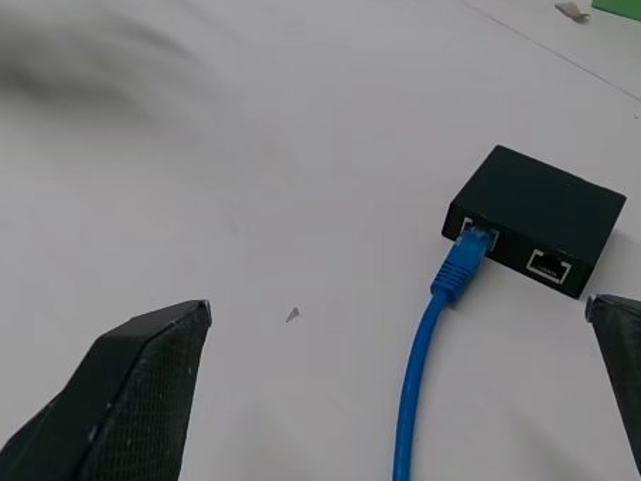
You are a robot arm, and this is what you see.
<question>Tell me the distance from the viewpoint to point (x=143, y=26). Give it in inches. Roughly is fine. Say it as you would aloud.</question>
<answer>Twelve inches.</answer>
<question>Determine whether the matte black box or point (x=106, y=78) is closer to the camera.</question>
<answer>The matte black box.</answer>
